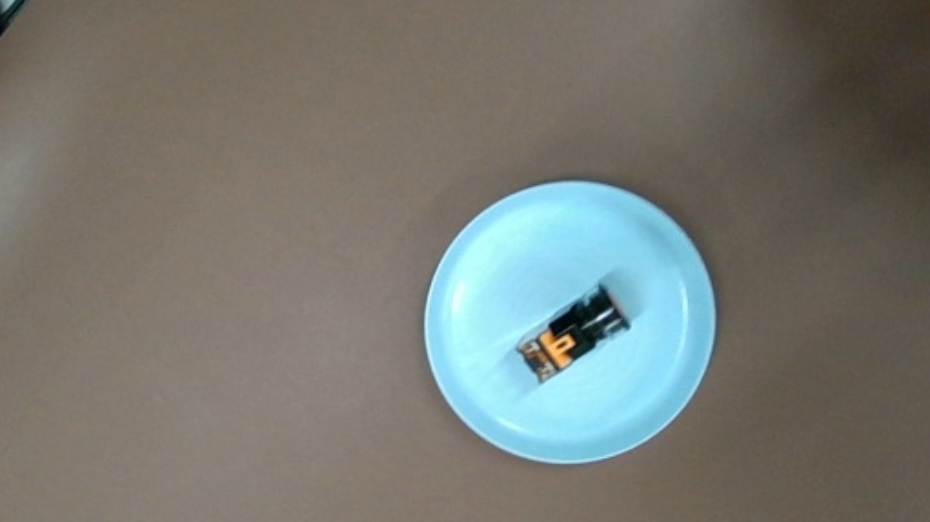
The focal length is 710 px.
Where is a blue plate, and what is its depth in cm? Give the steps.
Pixel: (537, 250)
Edge pixels: (426, 322), (714, 322)
Size in pixels = 714 − 426 = 288 px
True size ≈ 18.6 cm
Depth = focal length × true size / size in pixels = 710 × 18.6 / 288 = 45.9 cm
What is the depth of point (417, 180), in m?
0.479
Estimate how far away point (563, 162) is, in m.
0.462
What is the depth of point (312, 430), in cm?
52.4
